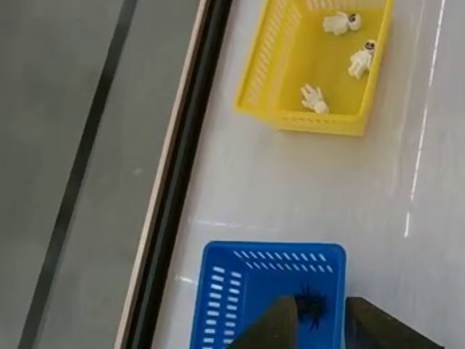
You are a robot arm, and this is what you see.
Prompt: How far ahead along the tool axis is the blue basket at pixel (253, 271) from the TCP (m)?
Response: ~0.247 metres.

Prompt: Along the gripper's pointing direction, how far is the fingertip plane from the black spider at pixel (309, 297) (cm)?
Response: ~22.0 centimetres.

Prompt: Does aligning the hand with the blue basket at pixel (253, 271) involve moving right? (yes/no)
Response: No.

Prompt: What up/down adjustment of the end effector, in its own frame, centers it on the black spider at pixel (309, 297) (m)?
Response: Down by 0.110 metres.

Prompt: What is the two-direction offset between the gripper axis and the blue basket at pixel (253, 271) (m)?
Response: Left by 0.036 metres and down by 0.098 metres.

